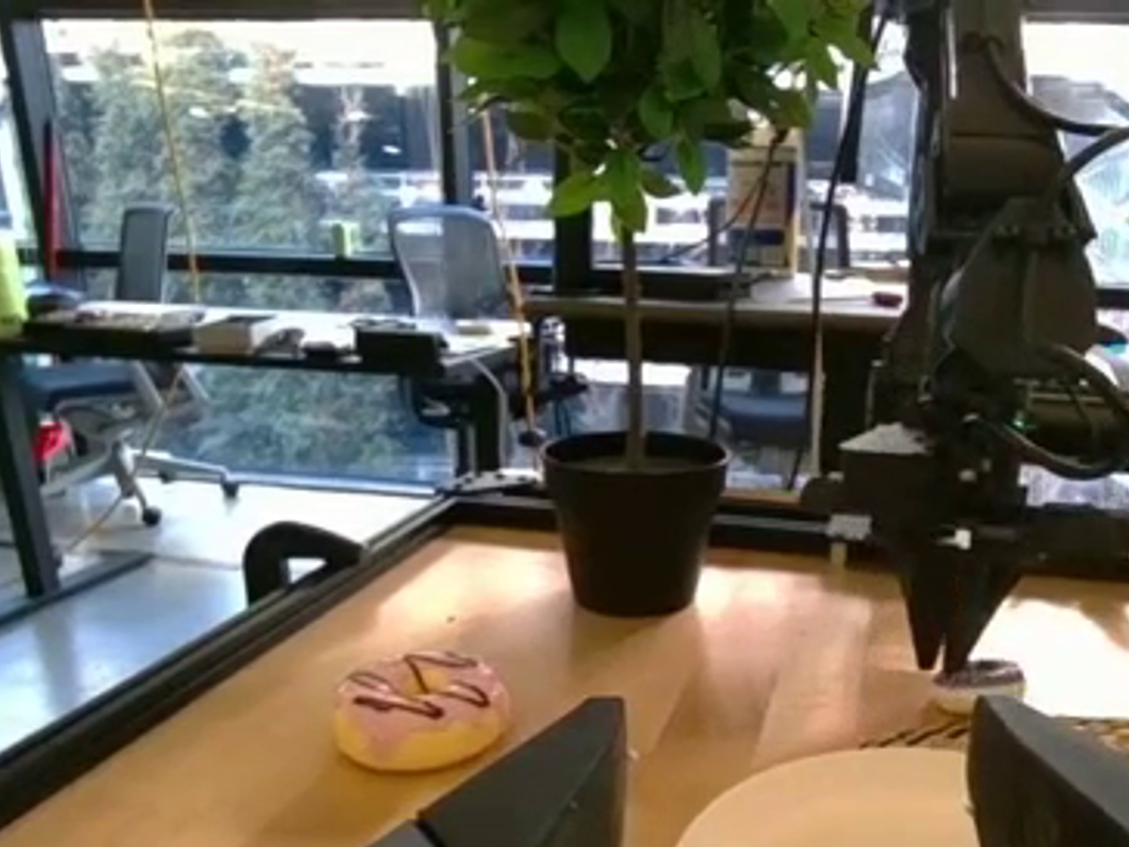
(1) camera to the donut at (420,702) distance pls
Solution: Approximately 43.8 cm
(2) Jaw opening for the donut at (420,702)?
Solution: Approximately 7.4 cm
